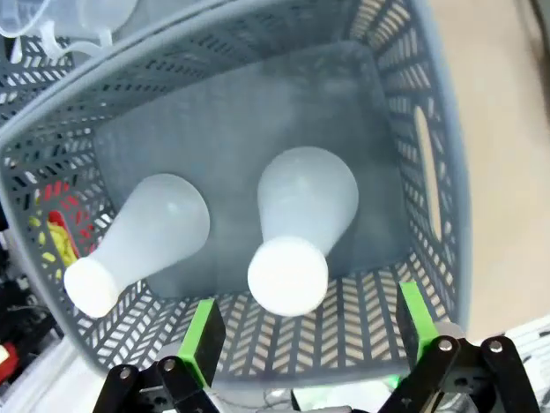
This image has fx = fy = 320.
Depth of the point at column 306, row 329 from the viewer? 23.6 centimeters
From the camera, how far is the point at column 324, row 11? 15.2 centimeters
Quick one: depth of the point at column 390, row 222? 27.1 centimeters
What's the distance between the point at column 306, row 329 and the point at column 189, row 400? 16.9 centimeters
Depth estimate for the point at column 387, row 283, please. 26.0 centimeters
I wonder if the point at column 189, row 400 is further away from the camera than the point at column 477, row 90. No
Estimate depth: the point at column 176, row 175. 28.9 centimeters
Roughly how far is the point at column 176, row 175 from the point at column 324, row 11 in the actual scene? 19.7 centimeters
